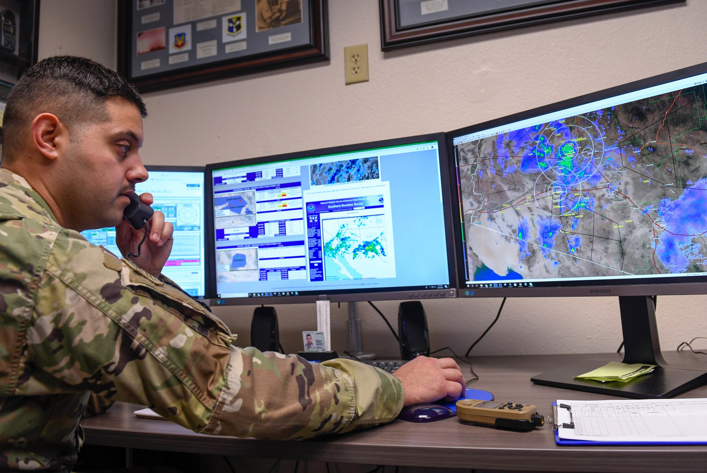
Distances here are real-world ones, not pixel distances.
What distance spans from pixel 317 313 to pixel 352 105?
68 centimetres

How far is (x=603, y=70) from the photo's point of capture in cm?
130

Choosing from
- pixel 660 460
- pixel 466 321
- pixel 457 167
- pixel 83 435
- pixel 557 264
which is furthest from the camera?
pixel 466 321

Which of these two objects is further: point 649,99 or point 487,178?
point 487,178

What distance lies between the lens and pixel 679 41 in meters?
1.25

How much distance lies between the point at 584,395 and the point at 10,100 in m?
1.06

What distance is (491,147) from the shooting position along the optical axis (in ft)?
3.48

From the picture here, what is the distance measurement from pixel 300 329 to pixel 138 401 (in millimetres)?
963

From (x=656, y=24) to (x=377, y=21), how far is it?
0.77m

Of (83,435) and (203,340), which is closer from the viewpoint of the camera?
(203,340)

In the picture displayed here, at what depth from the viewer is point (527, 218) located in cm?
100

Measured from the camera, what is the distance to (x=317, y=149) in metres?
1.25

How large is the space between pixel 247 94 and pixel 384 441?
53.2 inches

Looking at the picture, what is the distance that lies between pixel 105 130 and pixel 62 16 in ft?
4.11

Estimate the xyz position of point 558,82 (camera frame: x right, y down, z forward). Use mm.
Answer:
(572, -431, 1335)

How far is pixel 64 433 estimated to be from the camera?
0.63 m

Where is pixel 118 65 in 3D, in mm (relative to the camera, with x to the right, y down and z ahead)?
(-895, -653, 1821)

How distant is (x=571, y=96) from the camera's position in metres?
1.33

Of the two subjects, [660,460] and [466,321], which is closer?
[660,460]

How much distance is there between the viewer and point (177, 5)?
1733 millimetres

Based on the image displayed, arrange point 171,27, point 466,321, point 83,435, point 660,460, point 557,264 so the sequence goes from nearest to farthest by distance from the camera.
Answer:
point 660,460 → point 83,435 → point 557,264 → point 466,321 → point 171,27

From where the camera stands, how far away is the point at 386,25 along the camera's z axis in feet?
4.82

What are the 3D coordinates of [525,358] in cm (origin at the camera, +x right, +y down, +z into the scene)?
(43, 30, 119)
